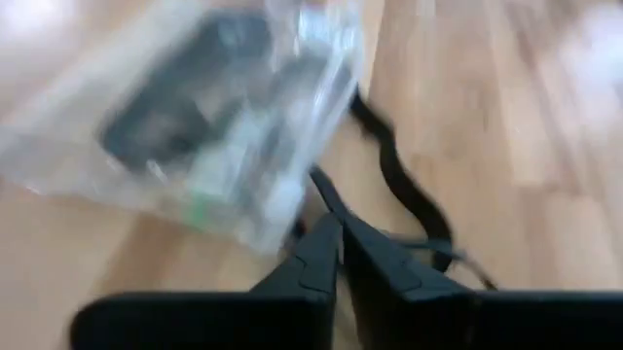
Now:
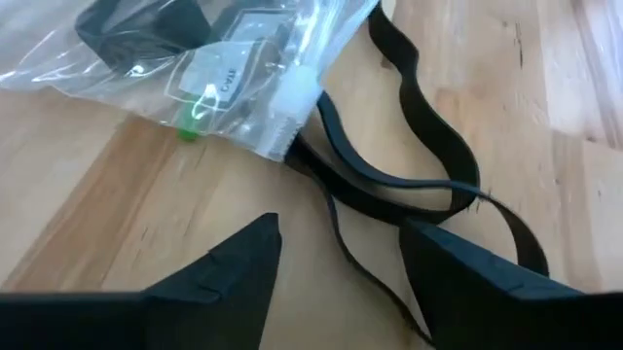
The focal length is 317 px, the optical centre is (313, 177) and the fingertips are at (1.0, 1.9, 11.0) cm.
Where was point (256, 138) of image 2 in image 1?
[255, 236]
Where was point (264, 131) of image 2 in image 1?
[261, 231]
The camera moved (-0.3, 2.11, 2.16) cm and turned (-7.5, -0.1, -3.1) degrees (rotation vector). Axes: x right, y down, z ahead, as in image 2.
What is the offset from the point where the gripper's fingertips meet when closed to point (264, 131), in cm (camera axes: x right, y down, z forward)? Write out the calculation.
Match in image 1: (261, 231)
Lens distortion: small
Corrected for the turn = (261, 231) rotated by (7.5, 0.1, 3.1) degrees = (261, 186)
Shift in y = 186 − 131 = 55 px
Pixels from centre = 186 − 177 = 9 px
Depth = (focal length × move down − pixels from centre × move ahead) / shift = (317 × 2.11 − 9 × 2.16) / 55 = (668.87 − 19.44) / 55 = 649.43 / 55 = 11.8 cm
Right of the camera = (x − centre x) × depth / focal length = (264 − 313) × 11.8 / 317 = -1.8 cm
Down from the camera = (y − centre y) × depth / focal length = (131 − 177) × 11.8 / 317 = -1.7 cm
Offset = (right, down, depth) − fingertips = (-1.8, -1.7, 11.8) − (1.0, 1.9, 11.0) = (-2.8, -3.6, 0.8) cm
Would closing now pinch that exact spot? no
